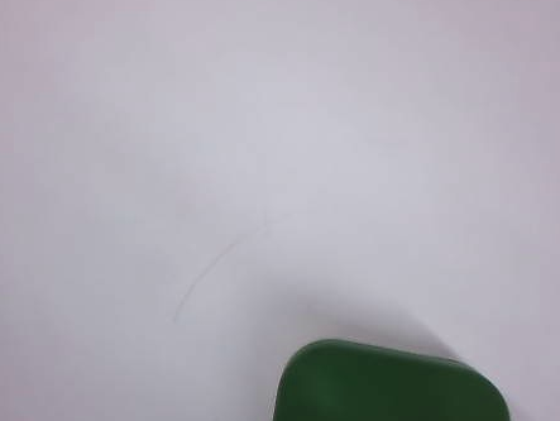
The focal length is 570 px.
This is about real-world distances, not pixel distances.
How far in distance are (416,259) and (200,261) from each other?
0.098m

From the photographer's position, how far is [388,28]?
266 mm

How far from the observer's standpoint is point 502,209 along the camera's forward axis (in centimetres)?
25.7

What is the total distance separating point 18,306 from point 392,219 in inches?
6.98

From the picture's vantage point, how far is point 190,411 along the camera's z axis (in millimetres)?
257

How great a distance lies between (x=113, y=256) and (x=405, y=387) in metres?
0.144

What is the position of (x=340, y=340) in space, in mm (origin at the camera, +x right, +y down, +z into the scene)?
(25, 55, 238)

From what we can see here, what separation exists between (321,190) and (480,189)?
71mm

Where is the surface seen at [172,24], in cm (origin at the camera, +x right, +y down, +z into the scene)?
(-5.0, -8.6, 27.3)

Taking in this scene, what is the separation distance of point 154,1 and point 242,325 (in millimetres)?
155

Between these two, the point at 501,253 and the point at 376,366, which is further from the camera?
the point at 501,253

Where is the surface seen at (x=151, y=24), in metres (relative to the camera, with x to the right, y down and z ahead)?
(-0.060, -0.086, 0.274)

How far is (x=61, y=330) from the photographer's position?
265 millimetres

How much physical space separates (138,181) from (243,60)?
0.243ft

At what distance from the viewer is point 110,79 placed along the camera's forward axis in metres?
0.273

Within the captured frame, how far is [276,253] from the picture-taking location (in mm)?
261

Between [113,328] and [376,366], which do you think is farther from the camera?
[113,328]

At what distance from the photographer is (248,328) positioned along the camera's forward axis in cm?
25.9

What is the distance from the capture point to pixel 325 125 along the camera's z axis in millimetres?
265

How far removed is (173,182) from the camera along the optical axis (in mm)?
267

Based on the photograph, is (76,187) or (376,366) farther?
(76,187)
